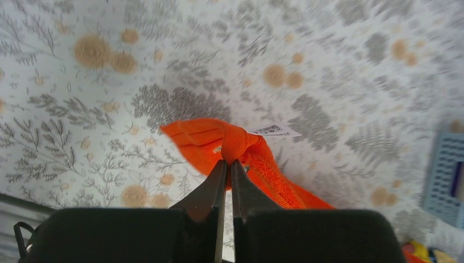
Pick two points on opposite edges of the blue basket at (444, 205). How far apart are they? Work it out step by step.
Physical span: about 19.8 cm
Edge pixels: (443, 131), (443, 221)
Span in pixels = 221 - 131 = 90 px
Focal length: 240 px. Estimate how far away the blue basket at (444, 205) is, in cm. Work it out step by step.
Distance from the camera = focal length * physical span / span in pixels = 240 * 19.8 / 90 = 52.8 cm
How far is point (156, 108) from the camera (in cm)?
35.7
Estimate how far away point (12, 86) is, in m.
0.302
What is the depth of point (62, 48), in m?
0.312
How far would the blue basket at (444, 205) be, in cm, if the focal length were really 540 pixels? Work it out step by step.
Distance from the camera = focal length * physical span / span in pixels = 540 * 19.8 / 90 = 118.8 cm
